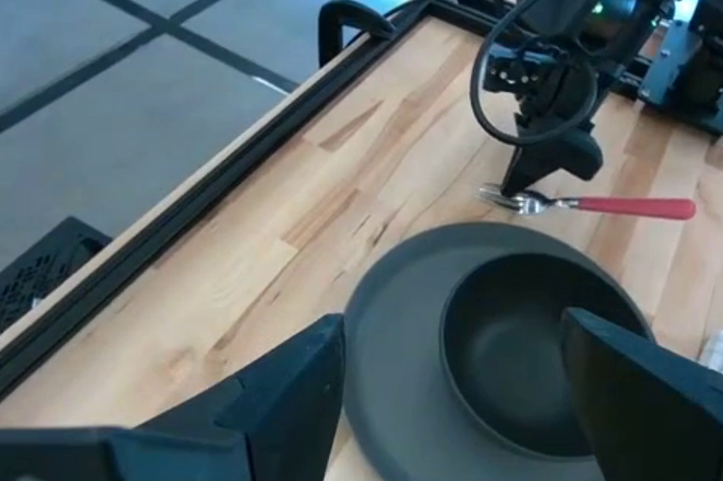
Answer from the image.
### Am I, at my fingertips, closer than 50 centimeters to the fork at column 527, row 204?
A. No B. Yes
B

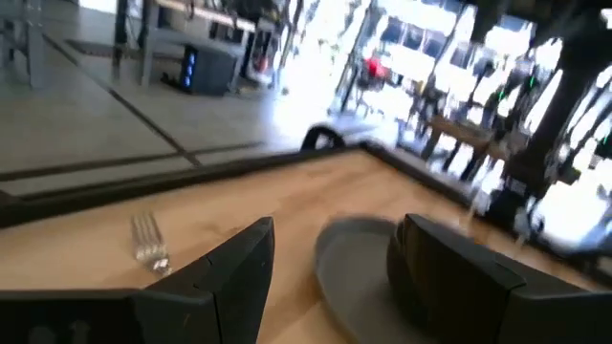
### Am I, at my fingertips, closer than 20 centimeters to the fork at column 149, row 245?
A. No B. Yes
A

